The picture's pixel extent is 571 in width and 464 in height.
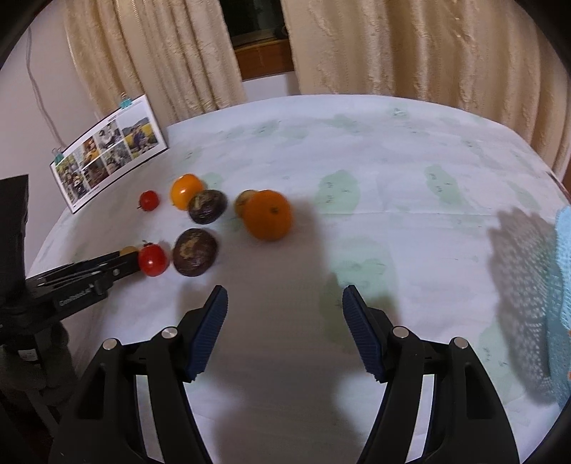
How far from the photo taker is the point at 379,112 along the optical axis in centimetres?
32.6

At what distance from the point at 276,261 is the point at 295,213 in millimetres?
52

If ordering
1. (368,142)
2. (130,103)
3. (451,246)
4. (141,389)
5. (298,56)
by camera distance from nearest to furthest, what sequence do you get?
(141,389)
(451,246)
(368,142)
(130,103)
(298,56)

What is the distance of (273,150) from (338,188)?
0.405 ft

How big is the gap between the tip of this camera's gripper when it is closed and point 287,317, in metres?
0.02

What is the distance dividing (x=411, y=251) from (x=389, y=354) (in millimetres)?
106

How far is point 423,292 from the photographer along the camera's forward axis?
0.409ft

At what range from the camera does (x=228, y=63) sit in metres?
0.47

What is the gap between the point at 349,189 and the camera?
0.21 meters

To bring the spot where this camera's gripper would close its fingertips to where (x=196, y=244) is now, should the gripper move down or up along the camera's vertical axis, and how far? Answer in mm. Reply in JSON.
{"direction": "up", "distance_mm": 28}

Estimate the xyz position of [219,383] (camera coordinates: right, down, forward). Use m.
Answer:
(-0.040, 0.094, 0.111)

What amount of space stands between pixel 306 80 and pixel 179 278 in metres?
0.57

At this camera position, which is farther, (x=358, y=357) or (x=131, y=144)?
(x=131, y=144)

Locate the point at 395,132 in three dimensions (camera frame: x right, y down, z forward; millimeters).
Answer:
(167, -151, 272)

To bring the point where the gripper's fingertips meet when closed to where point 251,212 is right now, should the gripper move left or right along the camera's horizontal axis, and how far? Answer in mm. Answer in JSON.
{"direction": "left", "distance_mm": 25}

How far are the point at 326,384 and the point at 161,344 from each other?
9.1cm

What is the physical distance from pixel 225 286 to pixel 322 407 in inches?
4.32

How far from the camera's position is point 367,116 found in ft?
1.05

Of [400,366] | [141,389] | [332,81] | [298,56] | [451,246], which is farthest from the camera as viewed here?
[332,81]

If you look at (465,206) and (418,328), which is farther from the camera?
(465,206)

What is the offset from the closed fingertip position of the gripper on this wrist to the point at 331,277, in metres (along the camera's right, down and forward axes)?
(0.033, -0.006, 0.020)

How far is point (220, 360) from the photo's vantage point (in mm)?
121

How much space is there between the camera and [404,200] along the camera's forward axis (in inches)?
7.22

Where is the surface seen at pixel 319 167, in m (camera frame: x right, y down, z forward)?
(0.041, -0.075, 0.238)

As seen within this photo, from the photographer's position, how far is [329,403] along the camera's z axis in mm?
94

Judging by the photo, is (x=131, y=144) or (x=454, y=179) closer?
(x=454, y=179)

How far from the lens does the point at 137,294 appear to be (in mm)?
166
